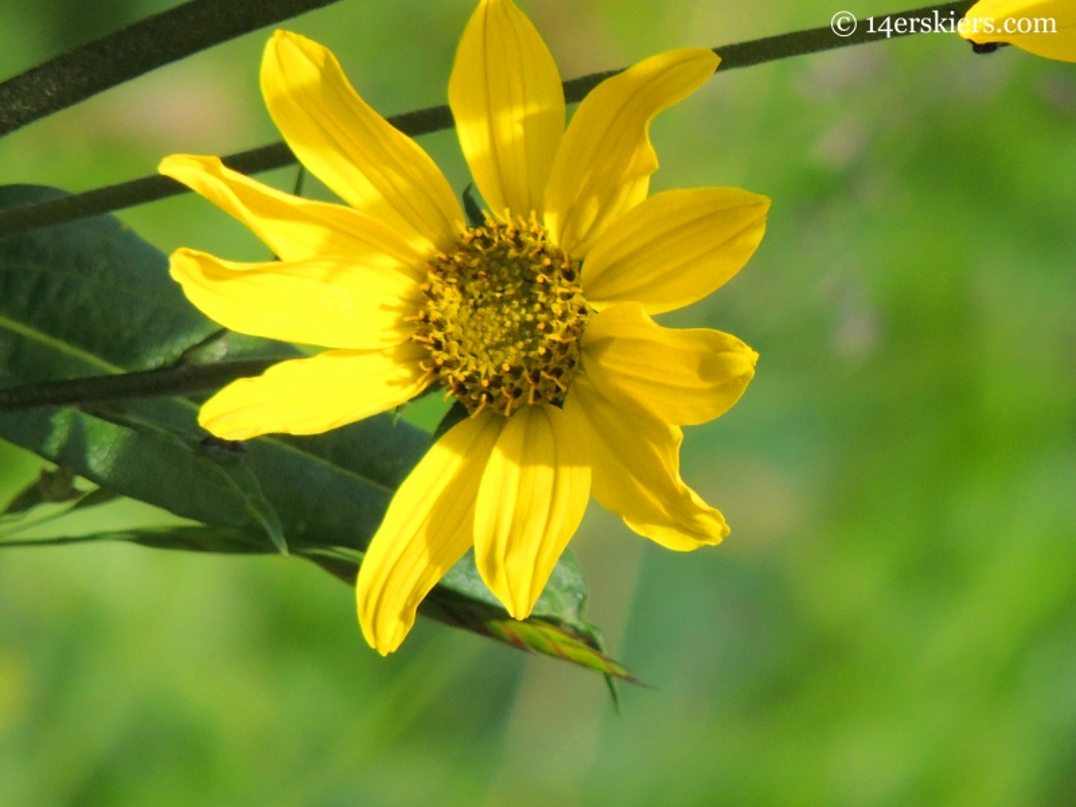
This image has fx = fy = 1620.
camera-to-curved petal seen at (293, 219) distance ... 12.3 centimeters
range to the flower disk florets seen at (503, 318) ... 13.4 centimeters
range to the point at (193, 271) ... 11.7 centimeters
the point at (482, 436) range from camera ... 13.0 centimeters
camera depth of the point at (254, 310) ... 12.2 centimeters
